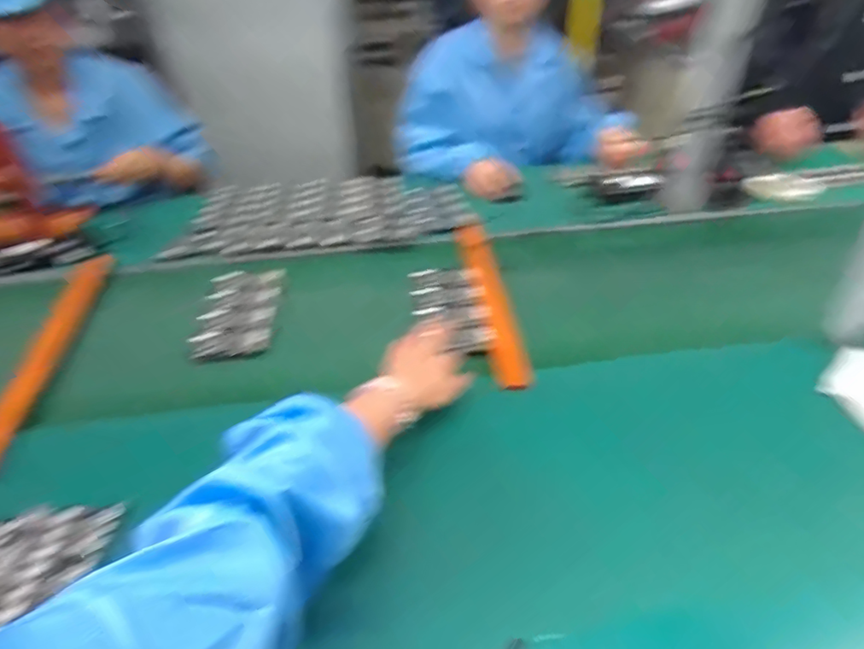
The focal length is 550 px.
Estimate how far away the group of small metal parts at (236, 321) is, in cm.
84.9
